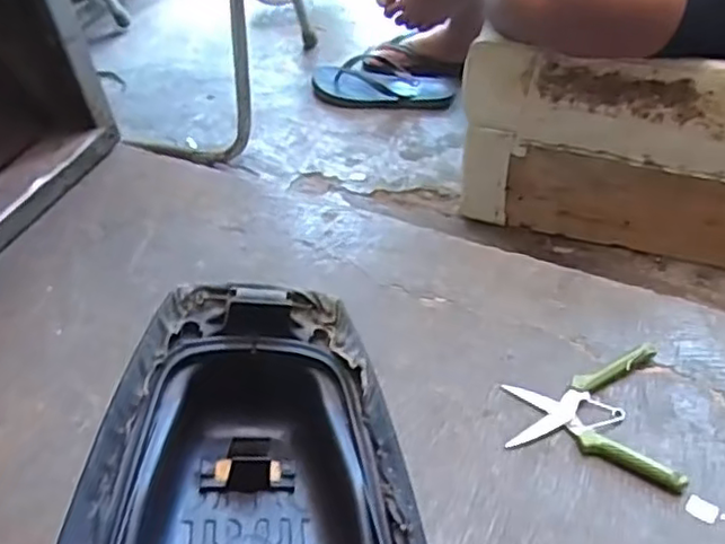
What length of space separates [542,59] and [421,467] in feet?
1.705

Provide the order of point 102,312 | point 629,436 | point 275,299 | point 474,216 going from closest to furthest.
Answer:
point 275,299, point 629,436, point 102,312, point 474,216

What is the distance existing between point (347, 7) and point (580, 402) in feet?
3.870

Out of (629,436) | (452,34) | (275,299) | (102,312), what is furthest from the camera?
(452,34)

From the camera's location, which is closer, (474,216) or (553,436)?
(553,436)

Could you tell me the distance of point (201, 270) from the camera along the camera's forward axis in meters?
0.839

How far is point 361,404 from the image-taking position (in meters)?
0.582

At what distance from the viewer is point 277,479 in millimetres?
592

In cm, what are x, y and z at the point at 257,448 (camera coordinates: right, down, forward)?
(-8.5, 14.3, 58.9)

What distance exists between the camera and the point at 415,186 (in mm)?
1138

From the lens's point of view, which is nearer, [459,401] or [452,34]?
[459,401]

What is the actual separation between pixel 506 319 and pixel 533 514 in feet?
0.715

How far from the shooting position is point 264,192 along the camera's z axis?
93.5cm

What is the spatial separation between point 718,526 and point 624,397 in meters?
0.138

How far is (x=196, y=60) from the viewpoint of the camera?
1.464 metres

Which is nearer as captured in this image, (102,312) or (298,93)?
(102,312)

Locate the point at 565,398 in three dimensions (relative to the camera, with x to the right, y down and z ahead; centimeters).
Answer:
(19.7, 12.3, 69.3)

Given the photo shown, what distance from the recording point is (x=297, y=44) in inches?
57.10

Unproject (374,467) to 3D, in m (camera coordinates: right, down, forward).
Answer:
(0.010, 0.152, 0.562)

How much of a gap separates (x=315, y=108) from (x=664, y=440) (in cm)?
86.3

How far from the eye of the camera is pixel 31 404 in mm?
736

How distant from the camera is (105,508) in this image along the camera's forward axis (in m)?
0.506

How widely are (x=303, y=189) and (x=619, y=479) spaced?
683 millimetres
